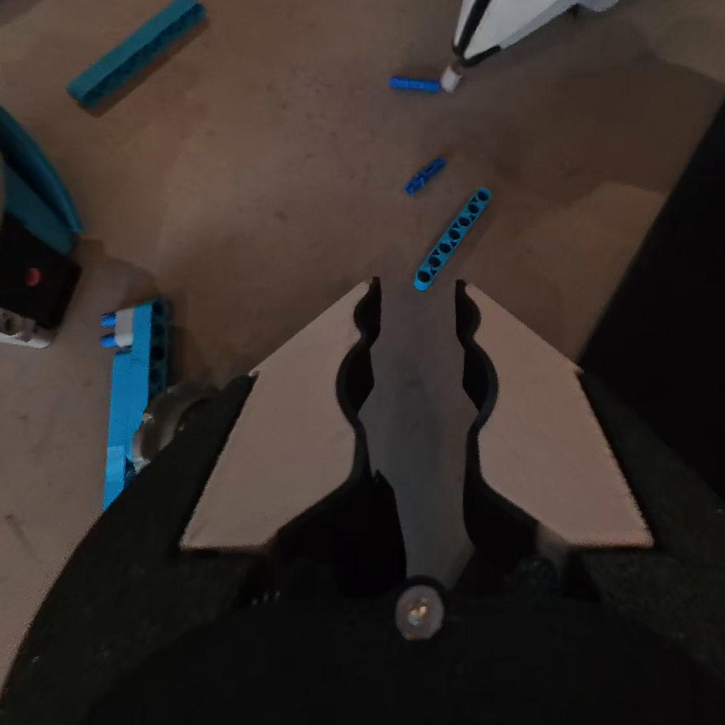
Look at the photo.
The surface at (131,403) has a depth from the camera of 16 cm.
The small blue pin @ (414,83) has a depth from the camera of 20 cm.
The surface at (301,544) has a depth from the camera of 7 cm.
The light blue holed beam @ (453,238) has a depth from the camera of 19 cm.
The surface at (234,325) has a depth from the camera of 18 cm.
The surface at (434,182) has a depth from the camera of 20 cm.
